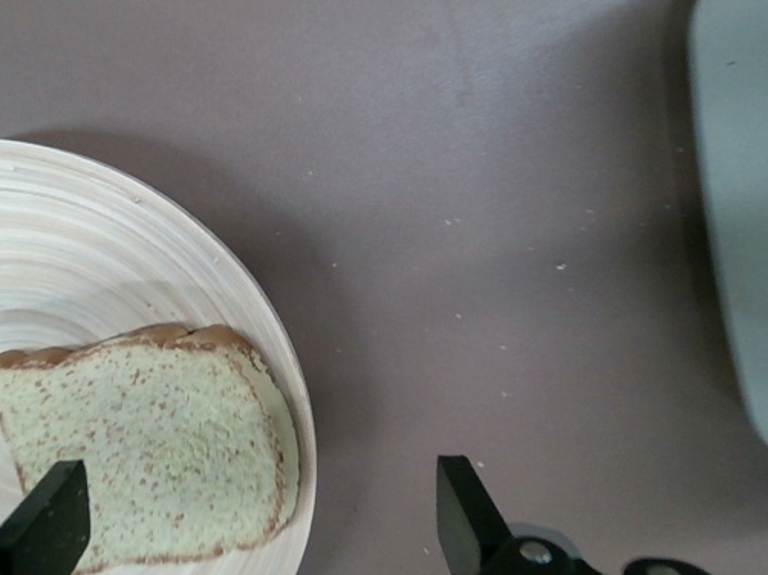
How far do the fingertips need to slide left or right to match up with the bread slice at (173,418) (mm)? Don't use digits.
Left forty-six millimetres
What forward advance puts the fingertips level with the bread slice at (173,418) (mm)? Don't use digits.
One hundred three millimetres
